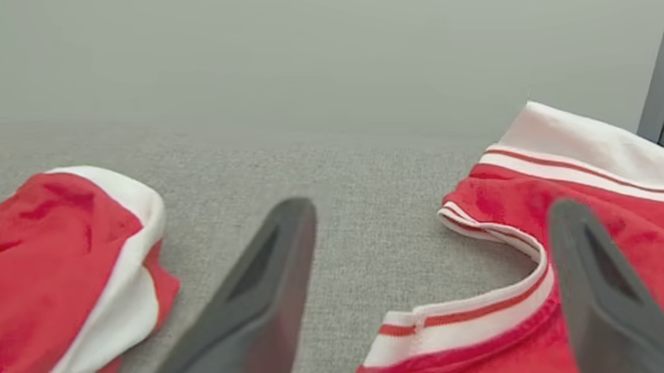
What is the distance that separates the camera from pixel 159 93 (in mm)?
738

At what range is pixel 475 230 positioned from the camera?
283 millimetres

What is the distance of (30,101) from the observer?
776 millimetres

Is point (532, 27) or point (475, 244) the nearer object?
point (475, 244)

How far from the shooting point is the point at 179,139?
1.357 ft

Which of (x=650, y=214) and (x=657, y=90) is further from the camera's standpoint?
(x=657, y=90)

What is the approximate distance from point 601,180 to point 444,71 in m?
0.37

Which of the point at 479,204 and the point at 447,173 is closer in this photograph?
the point at 479,204

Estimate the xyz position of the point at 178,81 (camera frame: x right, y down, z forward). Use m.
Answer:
(-0.168, -0.118, 0.727)

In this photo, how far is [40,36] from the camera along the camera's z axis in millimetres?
729

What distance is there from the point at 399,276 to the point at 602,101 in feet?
1.57

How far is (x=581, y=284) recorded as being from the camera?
0.271ft

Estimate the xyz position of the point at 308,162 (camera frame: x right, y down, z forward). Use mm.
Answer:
(-12, -14, 372)

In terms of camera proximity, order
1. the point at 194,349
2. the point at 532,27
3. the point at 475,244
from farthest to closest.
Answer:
1. the point at 532,27
2. the point at 475,244
3. the point at 194,349

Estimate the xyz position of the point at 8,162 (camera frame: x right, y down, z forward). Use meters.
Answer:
(-0.188, -0.014, 0.398)

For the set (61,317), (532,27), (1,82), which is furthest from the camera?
(1,82)

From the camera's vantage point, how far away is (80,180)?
27.9 cm

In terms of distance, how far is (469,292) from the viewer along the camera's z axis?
25.6cm

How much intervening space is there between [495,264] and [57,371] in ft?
0.56

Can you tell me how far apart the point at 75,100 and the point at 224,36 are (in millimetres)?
204

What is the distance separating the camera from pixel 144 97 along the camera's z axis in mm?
745

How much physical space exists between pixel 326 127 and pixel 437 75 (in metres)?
0.14

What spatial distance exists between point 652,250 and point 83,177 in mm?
243
